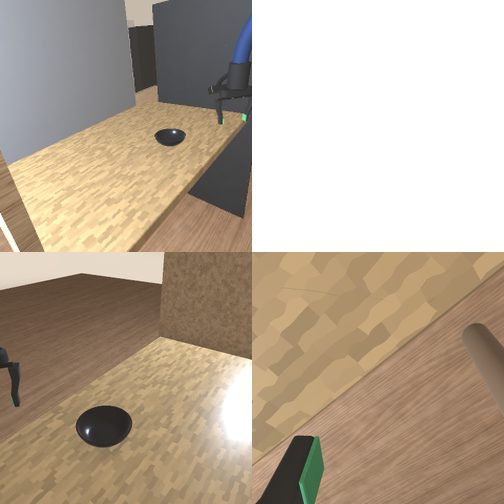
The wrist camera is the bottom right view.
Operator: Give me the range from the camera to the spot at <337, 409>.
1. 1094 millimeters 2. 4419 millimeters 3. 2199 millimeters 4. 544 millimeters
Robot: 1.
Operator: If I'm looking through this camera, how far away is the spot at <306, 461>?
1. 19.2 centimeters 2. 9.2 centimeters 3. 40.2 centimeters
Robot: 2.
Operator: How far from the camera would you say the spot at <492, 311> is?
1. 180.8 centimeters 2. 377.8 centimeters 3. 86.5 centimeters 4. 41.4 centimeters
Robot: 3.
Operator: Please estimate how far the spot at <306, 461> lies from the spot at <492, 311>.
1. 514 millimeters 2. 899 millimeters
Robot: 2.
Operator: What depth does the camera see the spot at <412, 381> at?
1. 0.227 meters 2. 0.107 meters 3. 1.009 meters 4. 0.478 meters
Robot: 3.
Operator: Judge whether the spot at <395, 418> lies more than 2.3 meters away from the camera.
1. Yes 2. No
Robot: 2.
